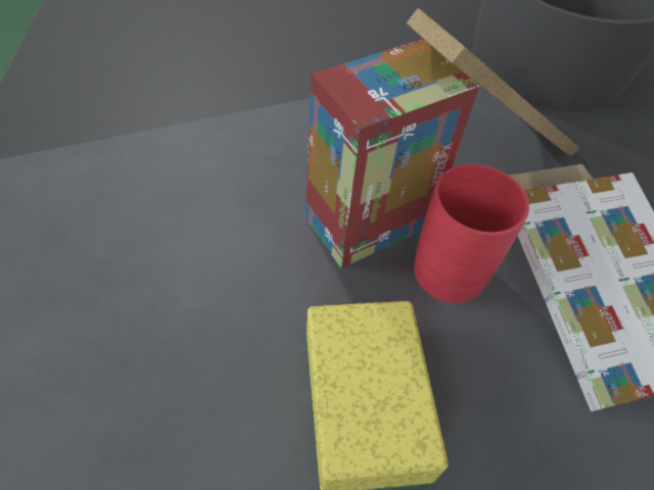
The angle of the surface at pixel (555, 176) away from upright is 90 degrees.
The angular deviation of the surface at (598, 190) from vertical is 78 degrees.
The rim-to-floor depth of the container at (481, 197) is 76 millimetres.
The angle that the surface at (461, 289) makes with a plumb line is 3 degrees.
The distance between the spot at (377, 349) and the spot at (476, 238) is 84 millimetres.
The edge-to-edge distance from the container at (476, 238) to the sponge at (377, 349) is 34 millimetres.
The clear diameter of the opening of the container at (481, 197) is 52 millimetres.
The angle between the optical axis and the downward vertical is 37 degrees.
